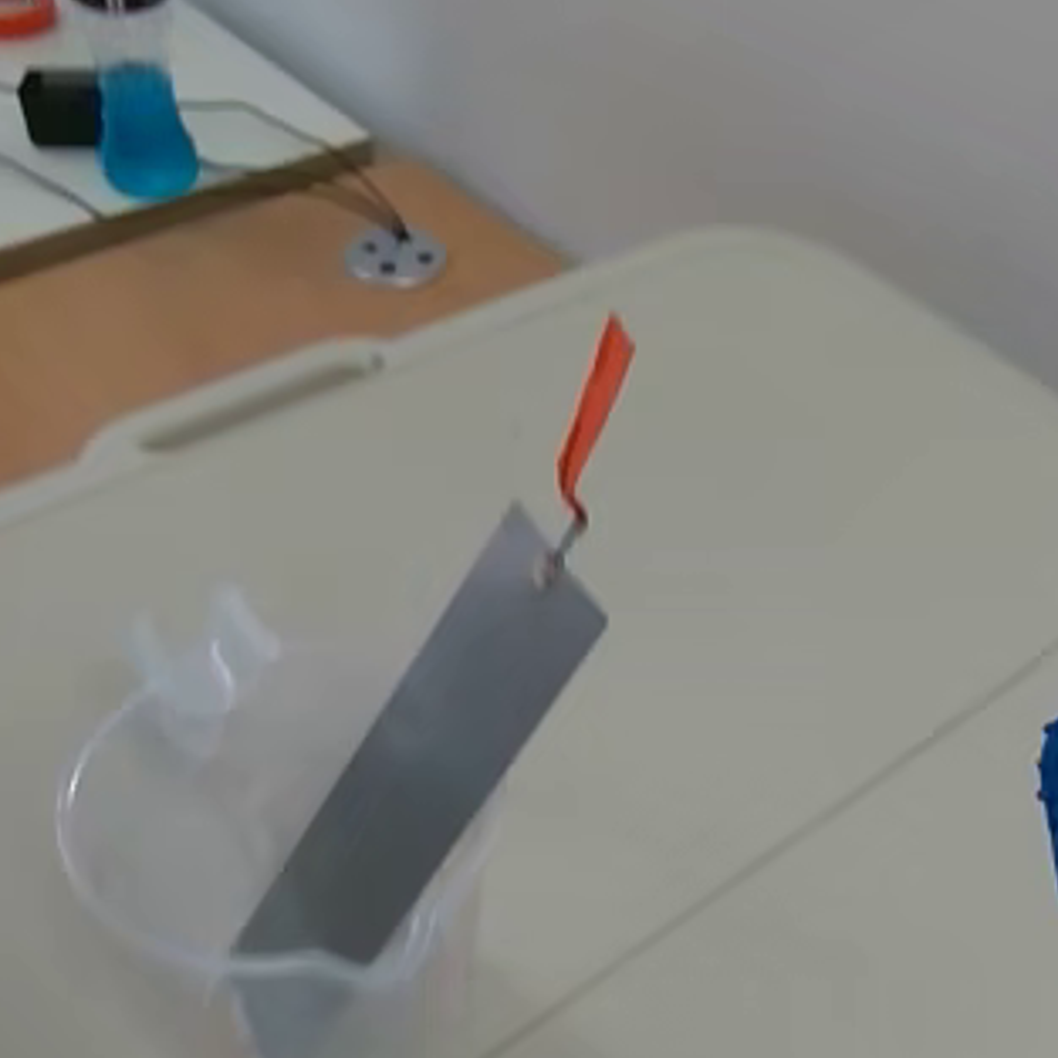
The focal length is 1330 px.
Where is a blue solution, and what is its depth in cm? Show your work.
Pixel: (147, 153)
Edges: (148, 65), (148, 197)
Apparent size = 197 − 65 = 132 px
Actual size ≈ 8.9 cm
Depth = focal length × actual size / apparent size = 1330 × 8.9 / 132 = 89.7 cm
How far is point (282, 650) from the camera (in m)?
0.318
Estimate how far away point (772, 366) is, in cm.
55.0
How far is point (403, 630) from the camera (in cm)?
43.8
